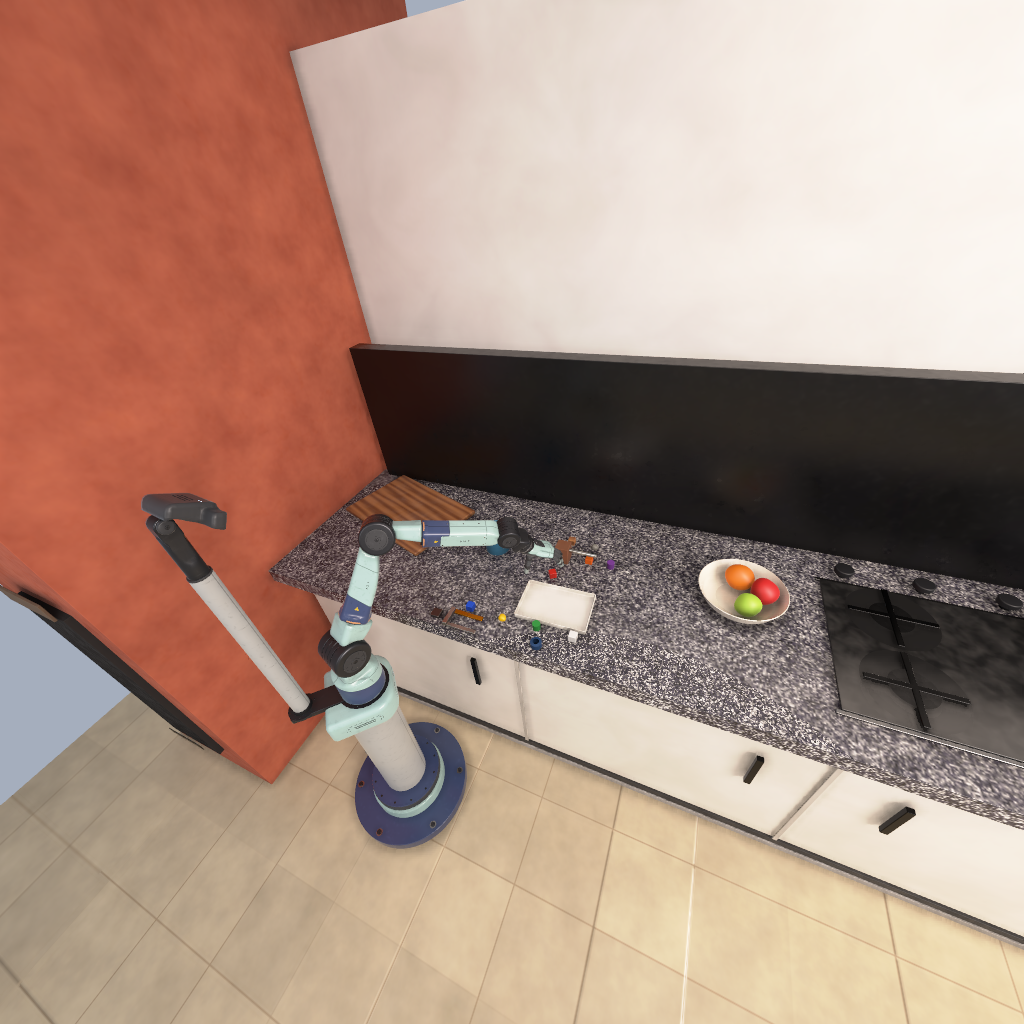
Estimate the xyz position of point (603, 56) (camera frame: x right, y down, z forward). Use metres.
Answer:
(0.244, -1.213, 1.124)

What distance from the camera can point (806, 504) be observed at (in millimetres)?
1424

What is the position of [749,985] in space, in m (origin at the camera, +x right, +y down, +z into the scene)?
(0.746, 1.487, 1.326)

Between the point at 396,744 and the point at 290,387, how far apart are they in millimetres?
1396

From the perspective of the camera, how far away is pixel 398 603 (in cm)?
149.3

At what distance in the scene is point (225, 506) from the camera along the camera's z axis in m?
1.483

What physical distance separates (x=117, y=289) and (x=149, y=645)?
1.041 m

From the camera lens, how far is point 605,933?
4.737 ft

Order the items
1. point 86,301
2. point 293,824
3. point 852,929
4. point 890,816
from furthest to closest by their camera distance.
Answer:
point 293,824 > point 852,929 > point 890,816 > point 86,301

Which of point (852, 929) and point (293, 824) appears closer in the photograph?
point (852, 929)

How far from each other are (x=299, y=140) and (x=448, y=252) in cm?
61.8

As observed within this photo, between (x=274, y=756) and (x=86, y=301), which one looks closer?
(x=86, y=301)

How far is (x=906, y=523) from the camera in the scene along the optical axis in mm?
1334

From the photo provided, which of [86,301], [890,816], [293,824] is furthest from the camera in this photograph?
[293,824]

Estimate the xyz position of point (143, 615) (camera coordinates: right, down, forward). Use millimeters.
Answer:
(-1142, 321, 1308)

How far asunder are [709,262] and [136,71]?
1615 millimetres

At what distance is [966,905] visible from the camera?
4.387 ft

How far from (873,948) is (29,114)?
10.556 ft

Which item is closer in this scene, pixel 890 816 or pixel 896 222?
pixel 896 222

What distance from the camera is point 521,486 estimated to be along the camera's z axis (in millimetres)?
1880

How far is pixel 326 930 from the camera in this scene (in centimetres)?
151.1

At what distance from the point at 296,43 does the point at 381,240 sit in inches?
23.61

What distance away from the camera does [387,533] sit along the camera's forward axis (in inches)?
45.78
